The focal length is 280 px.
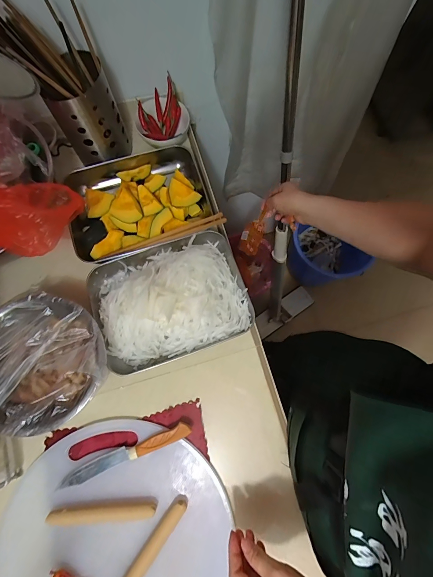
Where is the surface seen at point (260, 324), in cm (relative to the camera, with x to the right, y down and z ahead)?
(21.4, 17.8, 139.2)

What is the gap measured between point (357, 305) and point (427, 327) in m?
0.29

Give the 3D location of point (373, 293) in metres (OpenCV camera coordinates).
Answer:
(0.738, 0.022, 1.331)

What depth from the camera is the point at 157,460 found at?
1.500 ft

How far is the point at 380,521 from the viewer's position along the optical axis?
0.23 m

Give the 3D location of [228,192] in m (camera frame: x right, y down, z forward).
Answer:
(0.043, -0.338, 1.001)

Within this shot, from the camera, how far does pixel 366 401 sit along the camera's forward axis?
0.23 m

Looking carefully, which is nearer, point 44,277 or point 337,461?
point 337,461

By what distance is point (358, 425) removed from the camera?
23.9 centimetres

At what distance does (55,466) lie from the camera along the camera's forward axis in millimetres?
446

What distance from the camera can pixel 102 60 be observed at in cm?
50.1

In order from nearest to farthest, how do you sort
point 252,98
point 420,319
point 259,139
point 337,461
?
point 337,461 → point 252,98 → point 259,139 → point 420,319

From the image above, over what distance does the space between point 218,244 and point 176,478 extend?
1.324 feet

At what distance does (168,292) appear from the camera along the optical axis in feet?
1.52

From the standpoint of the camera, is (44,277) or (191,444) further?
(44,277)

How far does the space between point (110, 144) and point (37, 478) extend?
588 mm

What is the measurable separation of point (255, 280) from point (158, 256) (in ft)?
2.61

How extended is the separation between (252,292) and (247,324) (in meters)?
0.82

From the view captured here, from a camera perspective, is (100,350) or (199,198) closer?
(100,350)

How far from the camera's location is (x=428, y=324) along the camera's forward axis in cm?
124.6

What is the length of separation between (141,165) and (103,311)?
307 mm

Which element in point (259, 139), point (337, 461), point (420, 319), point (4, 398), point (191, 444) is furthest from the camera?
point (420, 319)

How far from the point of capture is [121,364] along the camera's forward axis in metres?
0.48
